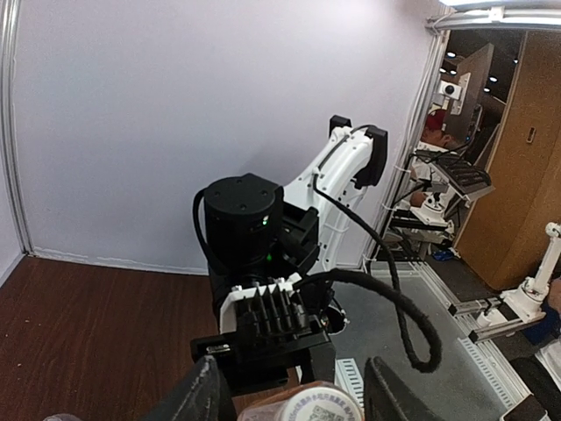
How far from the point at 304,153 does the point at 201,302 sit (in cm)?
41.8

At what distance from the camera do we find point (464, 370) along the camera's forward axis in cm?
55.8

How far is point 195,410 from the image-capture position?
0.225ft

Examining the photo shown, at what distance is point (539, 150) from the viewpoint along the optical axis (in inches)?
73.03

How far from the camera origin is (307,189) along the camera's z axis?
35.4 centimetres

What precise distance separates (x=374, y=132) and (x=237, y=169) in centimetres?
35.2

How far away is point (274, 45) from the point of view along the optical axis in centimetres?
54.9

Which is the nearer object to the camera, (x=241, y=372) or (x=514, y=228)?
(x=241, y=372)

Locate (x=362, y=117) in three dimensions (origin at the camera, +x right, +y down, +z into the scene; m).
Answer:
(0.176, -0.244, 0.659)

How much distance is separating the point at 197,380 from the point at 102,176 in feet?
2.271

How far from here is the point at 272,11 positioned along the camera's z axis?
0.512 meters

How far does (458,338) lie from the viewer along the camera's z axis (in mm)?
654

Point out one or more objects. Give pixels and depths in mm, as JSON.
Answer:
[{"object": "cap", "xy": [320, 404], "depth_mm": 88}]

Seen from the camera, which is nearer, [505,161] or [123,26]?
[123,26]

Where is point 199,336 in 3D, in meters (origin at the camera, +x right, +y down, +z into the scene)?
(-0.179, 0.235, 0.545)

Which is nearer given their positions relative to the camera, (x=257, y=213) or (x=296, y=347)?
(x=296, y=347)

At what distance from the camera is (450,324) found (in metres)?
0.705

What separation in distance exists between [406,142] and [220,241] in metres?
0.631
